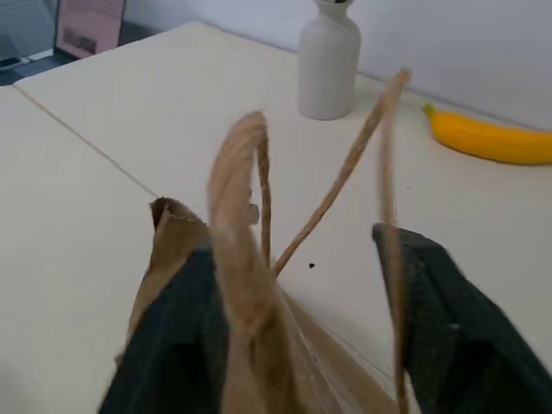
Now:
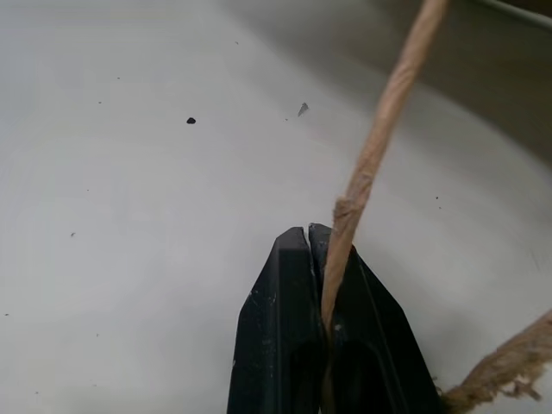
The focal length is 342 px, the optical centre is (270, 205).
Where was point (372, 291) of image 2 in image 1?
on the gripper
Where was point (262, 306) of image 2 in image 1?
on the gripper
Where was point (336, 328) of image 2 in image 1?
on the gripper
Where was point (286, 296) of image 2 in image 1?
on the gripper
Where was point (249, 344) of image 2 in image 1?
on the gripper
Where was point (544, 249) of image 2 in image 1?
out of view
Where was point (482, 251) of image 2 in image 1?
out of view
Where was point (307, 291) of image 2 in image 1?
on the gripper
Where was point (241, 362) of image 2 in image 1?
on the gripper
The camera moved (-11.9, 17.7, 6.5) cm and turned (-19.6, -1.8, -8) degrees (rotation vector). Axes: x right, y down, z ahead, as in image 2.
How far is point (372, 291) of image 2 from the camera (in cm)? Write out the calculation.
In image 1: it moves with the camera, so can't triangulate
Depth by eye: about 6.8 cm
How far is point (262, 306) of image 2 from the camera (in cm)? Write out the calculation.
In image 1: it moves with the camera, so can't triangulate
Depth by eye: about 6.7 cm
